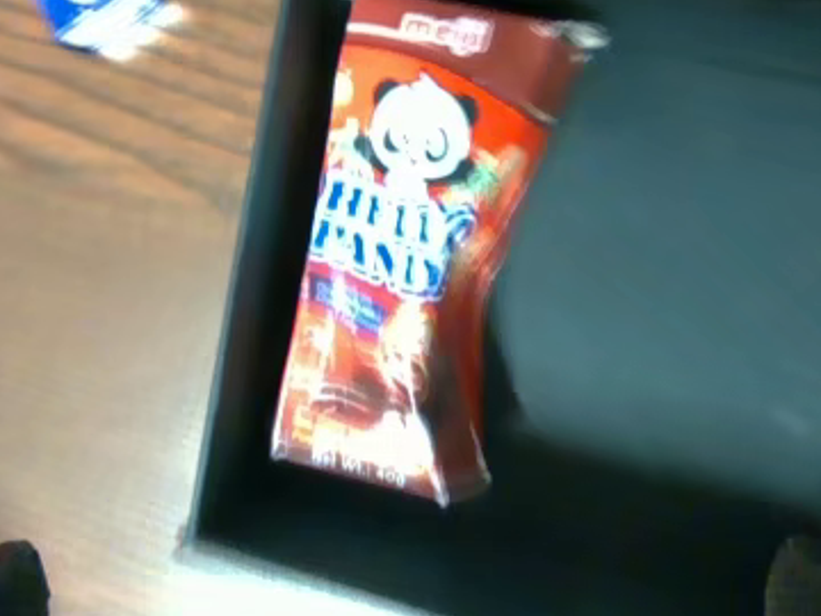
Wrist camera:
Input: If one sentence says the blue Oreo pack is not left of centre and another says the blue Oreo pack is not right of centre, which sentence is correct, the second or the first?
Output: the second
Input: If this camera image were flipped horizontally once, which side of the red packet seen at (454, 74) would the blue Oreo pack be on: left or right?
Output: right
